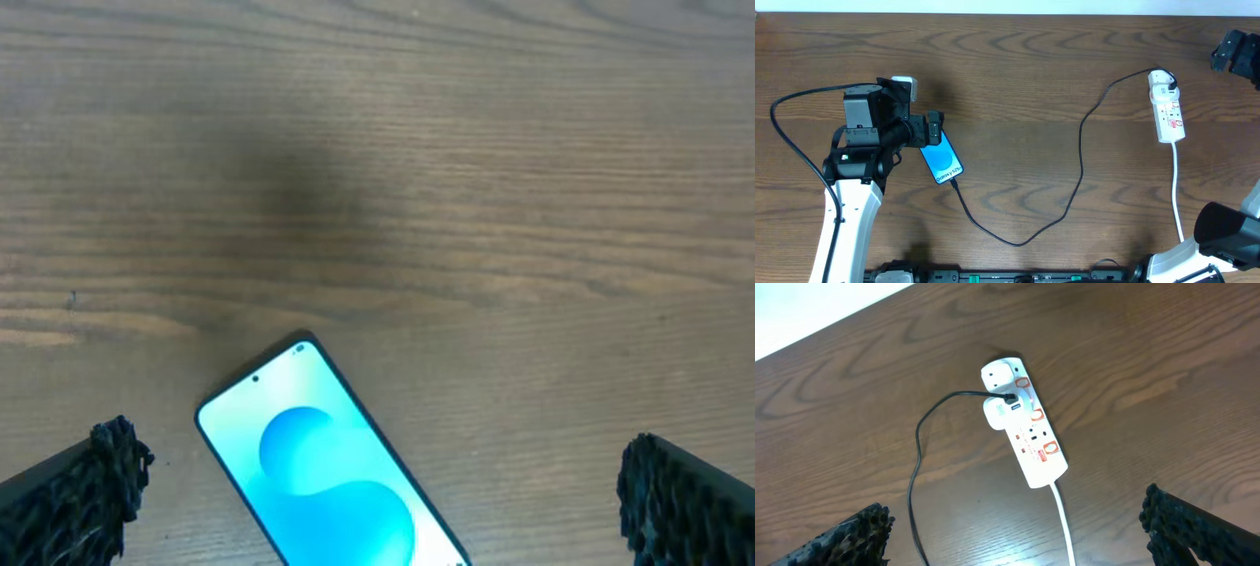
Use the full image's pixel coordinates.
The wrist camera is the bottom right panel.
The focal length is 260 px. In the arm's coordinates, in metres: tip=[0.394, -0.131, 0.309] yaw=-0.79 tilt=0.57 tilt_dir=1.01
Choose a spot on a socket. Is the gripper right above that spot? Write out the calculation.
Socket: at (1026, 439)
Where the gripper would land: (1033, 470)
Error right in the image ≈ -0.009 m
Error up in the image ≈ 0.047 m
Image right, in the arm's axes = (cos(yaw), sin(yaw)) = (cos(-0.79), sin(-0.79)) = (0.704, -0.710)
Image up, in the arm's axes = (-sin(yaw), cos(yaw)) = (0.710, 0.704)
Move = error right × image right + error up × image up = -0.009 × (0.704, -0.710) + 0.047 × (0.710, 0.704) = (0.027, 0.039) m
New position = tip + move = (0.394, -0.131) + (0.027, 0.039) = (0.421, -0.092) m
Distance to move = √(0.027² + 0.039²) = 0.047 m
Lined up (within 0.02 m)? 0.047 ≥ 0.02, so no
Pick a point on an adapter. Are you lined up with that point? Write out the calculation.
Adapter: at (1001, 413)
Where the gripper would land: (1033, 470)
Error right in the image ≈ -0.043 m
Error up in the image ≈ 0.080 m
Image right, in the arm's axes = (cos(yaw), sin(yaw)) = (cos(-0.79), sin(-0.79)) = (0.704, -0.710)
Image up, in the arm's axes = (-sin(yaw), cos(yaw)) = (0.710, 0.704)
Move = error right × image right + error up × image up = -0.043 × (0.704, -0.710) + 0.080 × (0.710, 0.704) = (0.027, 0.087) m
New position = tip + move = (0.394, -0.131) + (0.027, 0.087) = (0.421, -0.044) m
Distance to move = √(0.027² + 0.087²) = 0.091 m
Lined up (within 0.02 m)? 0.091 ≥ 0.02, so no
